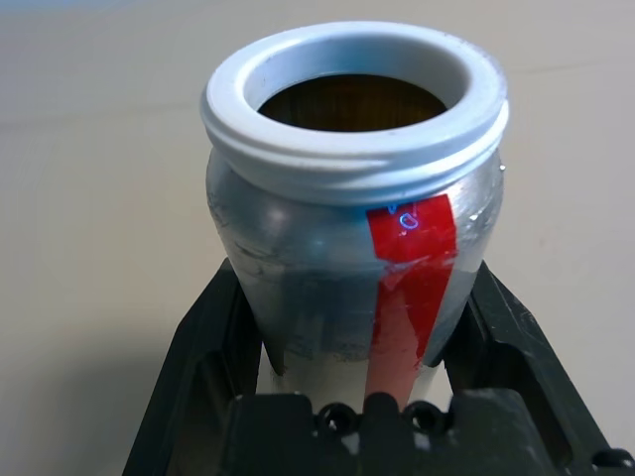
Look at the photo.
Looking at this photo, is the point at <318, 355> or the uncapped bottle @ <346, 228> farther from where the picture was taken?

point at <318, 355>

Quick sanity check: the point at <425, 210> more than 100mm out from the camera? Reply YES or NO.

NO

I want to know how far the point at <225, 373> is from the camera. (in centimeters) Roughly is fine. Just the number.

8

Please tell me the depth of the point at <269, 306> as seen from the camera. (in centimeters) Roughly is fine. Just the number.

7

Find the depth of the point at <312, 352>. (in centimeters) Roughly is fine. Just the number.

8

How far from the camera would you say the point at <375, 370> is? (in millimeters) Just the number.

81

